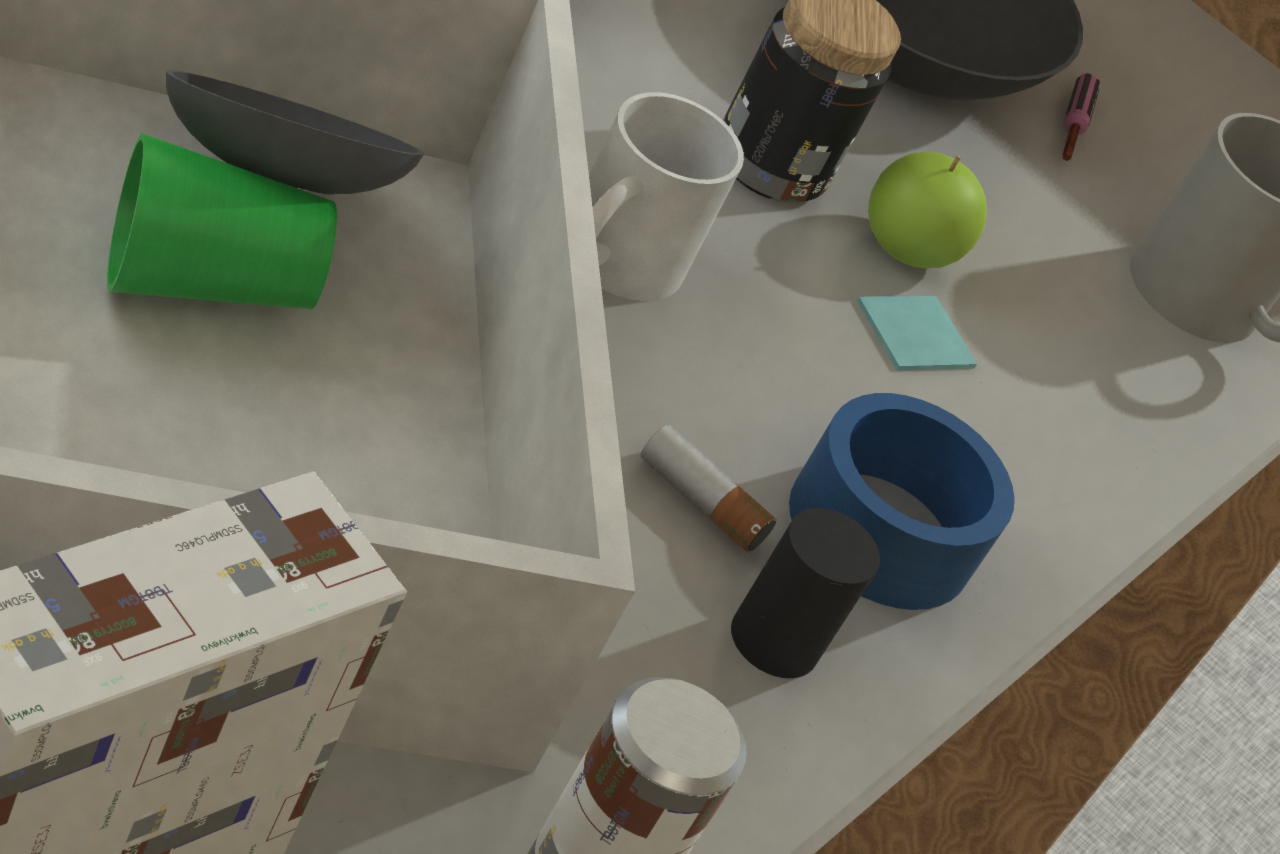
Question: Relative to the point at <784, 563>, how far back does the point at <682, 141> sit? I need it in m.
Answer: 0.19 metres

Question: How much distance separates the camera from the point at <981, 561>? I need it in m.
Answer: 1.26 metres

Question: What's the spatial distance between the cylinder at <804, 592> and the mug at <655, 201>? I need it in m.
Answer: 0.24 metres

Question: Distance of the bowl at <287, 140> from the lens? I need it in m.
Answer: 1.17 metres

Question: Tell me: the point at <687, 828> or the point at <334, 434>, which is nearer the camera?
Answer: the point at <687, 828>

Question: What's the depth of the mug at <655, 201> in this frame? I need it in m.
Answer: 1.30 metres

